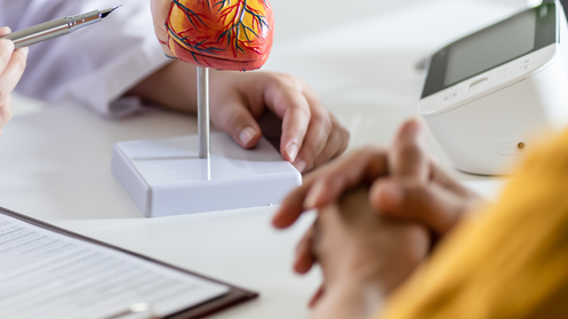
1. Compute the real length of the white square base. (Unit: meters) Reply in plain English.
Judging from the image, the white square base is about 0.123 metres long.
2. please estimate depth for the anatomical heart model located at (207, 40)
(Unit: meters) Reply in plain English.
The distance from the camera to the anatomical heart model located at (207, 40) is 0.755 metres.
